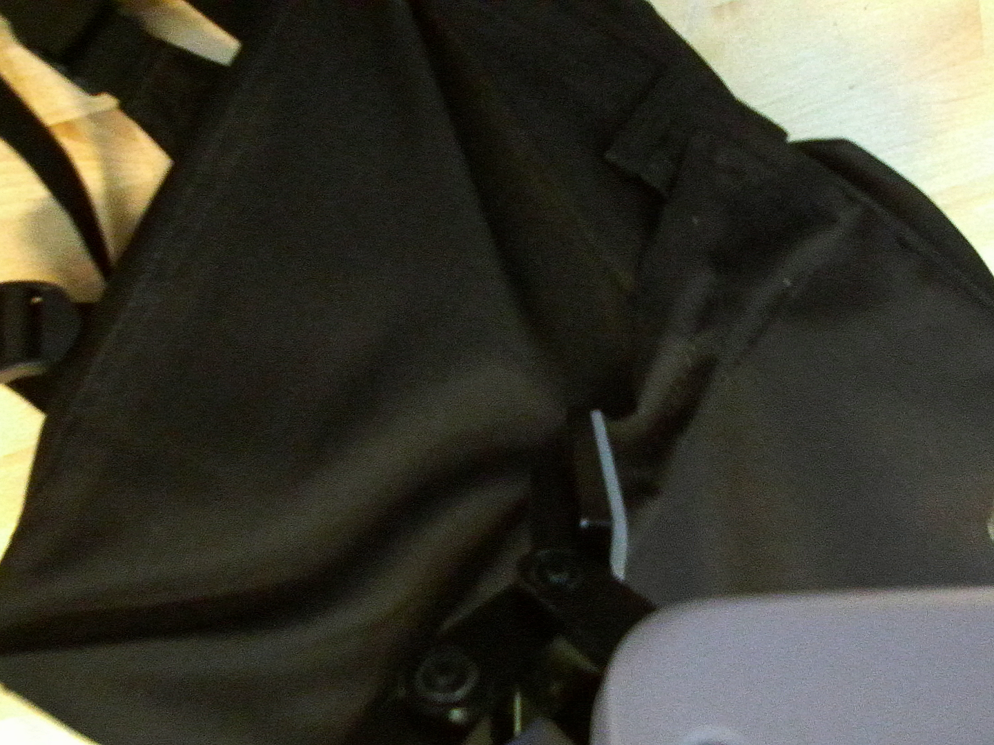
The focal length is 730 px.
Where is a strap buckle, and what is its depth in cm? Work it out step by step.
Pixel: (31, 332)
Endpoints: (30, 281), (30, 376)
Size in the image = 376 - 281 = 95 px
Physical size ≈ 3.5 cm
Distance from the camera = focal length × physical size / size in the image = 730 × 3.5 / 95 = 26.9 cm
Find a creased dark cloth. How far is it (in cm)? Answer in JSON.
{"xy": [321, 345], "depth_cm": 29.1}
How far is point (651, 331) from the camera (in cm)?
31.2
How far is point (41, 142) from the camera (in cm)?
27.7
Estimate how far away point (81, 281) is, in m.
0.292
